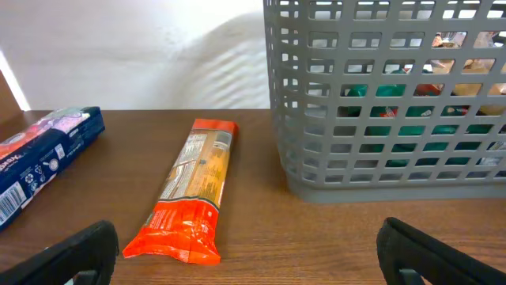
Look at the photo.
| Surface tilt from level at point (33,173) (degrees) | 86 |
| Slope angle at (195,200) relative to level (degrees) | 1 |
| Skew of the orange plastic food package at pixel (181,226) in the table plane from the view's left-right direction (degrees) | 86 |
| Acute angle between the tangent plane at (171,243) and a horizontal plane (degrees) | 72 |
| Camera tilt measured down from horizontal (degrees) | 30 |
